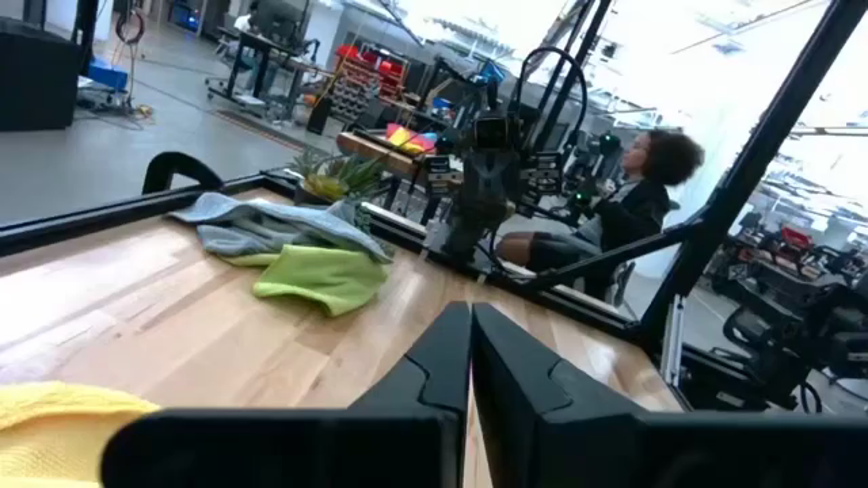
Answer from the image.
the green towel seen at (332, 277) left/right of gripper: left
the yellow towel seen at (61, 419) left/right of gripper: left
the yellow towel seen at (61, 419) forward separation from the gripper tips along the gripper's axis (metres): 0.09
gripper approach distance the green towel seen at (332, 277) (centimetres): 37
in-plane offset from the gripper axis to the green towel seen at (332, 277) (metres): left 0.13; down 0.15
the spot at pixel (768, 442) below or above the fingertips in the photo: below
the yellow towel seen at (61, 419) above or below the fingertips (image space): below
